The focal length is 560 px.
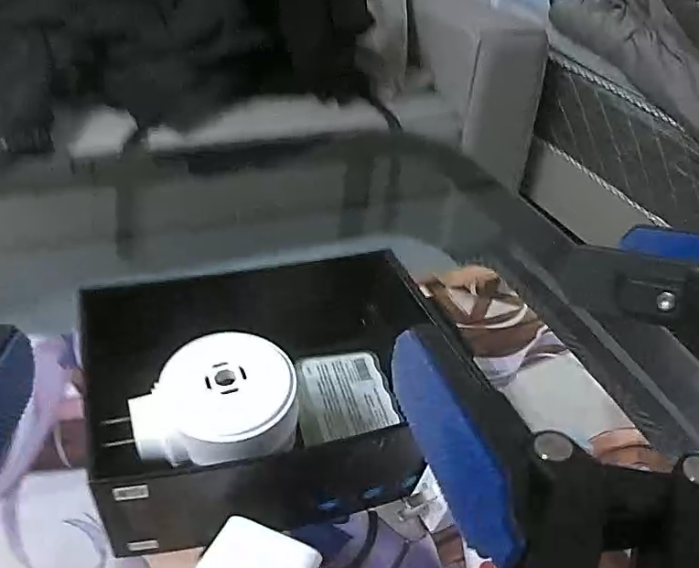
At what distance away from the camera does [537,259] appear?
1.575 feet

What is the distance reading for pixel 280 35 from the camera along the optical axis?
2.904 ft

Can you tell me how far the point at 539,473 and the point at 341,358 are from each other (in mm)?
253

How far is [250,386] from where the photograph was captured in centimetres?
22.2

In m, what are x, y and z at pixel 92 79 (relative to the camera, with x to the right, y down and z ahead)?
(-0.412, -0.329, 0.799)

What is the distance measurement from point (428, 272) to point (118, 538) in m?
0.305

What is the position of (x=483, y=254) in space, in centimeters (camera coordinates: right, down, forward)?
(11.7, -2.2, 48.1)

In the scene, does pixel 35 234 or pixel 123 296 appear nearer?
pixel 123 296

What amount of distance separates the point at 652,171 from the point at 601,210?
0.158m

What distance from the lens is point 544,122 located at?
1.184 metres

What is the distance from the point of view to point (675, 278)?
0.462ft

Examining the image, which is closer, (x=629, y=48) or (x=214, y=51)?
(x=214, y=51)

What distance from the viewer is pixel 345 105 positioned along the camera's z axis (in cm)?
94.6

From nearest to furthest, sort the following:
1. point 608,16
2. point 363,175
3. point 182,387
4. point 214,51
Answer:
1. point 182,387
2. point 363,175
3. point 214,51
4. point 608,16

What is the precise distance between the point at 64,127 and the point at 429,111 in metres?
0.641

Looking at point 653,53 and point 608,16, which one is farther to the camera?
point 608,16

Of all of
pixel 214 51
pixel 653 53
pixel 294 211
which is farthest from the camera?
pixel 653 53

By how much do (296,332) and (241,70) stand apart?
0.664 m

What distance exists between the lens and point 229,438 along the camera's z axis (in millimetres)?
206

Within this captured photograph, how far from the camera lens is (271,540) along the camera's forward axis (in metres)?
0.208

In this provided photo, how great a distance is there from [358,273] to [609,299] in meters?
0.187

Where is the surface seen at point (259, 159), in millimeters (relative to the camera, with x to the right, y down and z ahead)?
(-96, -133, 586)

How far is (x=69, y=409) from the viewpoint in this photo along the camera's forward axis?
0.287 meters
